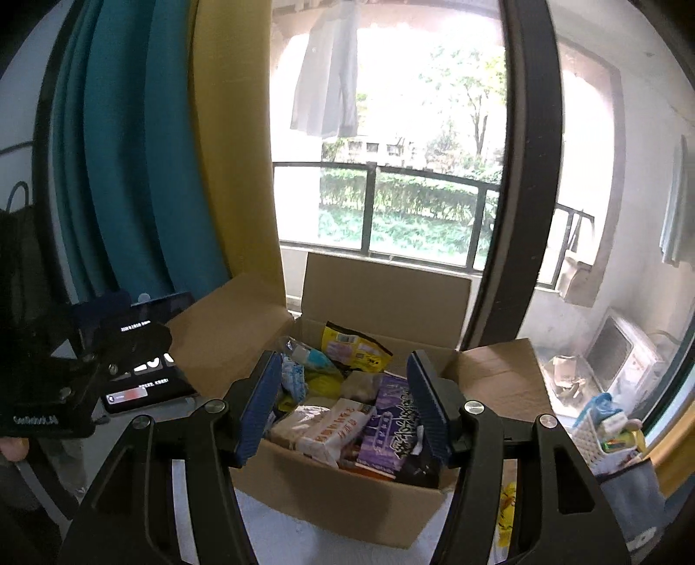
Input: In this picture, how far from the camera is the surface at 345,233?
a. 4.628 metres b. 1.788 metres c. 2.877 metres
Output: b
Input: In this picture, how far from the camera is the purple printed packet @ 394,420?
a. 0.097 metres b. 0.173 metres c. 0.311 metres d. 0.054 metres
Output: c
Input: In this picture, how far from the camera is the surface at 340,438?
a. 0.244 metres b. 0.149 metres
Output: a
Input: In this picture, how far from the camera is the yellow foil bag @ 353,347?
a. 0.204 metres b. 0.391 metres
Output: b
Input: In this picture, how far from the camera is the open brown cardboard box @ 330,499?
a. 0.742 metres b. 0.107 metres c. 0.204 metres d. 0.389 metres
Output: c
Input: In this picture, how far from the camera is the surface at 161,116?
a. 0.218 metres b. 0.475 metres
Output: a
